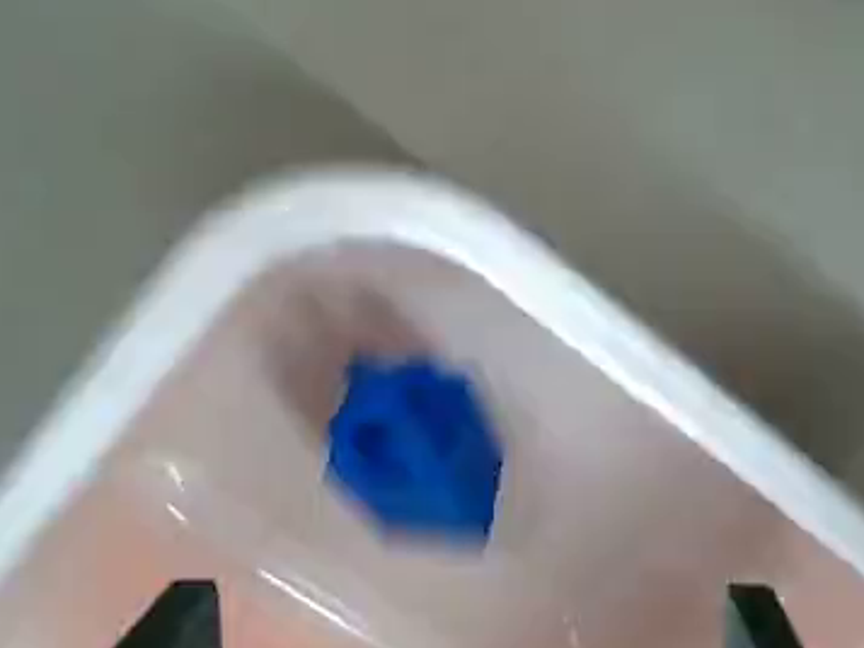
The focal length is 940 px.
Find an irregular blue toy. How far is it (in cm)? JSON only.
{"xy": [412, 443], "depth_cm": 34.9}
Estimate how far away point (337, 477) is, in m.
0.35
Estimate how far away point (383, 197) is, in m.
0.23
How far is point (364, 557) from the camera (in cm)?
40.4
